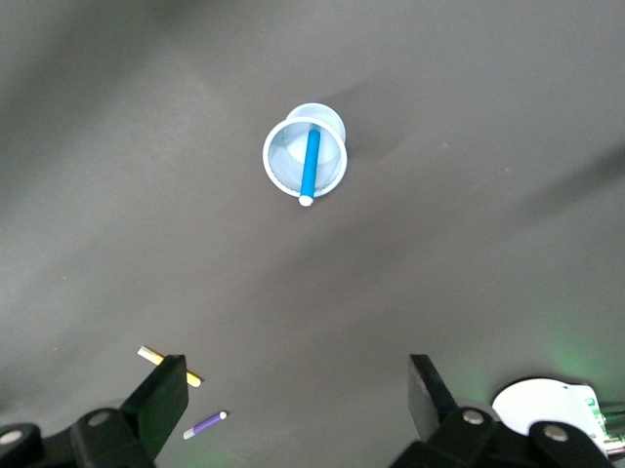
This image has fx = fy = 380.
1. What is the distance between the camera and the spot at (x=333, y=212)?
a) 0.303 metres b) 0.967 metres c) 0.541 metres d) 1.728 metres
c
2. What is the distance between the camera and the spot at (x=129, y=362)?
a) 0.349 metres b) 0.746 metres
b
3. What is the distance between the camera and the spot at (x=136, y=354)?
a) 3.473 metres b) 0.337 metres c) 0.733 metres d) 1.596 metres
c
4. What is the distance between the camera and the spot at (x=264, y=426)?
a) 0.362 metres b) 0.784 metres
b
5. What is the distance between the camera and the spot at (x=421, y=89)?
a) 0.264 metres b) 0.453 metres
b
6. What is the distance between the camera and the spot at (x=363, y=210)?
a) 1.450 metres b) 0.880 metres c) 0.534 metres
c
